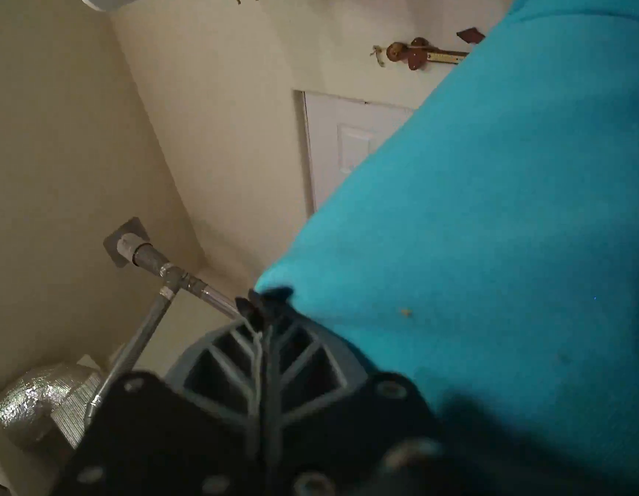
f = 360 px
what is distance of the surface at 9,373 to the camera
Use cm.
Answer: 176.2 centimetres.
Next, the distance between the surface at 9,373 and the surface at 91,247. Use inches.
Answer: 35.9 inches.
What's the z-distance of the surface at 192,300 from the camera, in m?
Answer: 2.701 metres.
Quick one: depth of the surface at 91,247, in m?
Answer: 1.998 metres.
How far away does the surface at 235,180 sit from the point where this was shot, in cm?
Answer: 193.7 centimetres.
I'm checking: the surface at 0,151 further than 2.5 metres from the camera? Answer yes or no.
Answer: No.
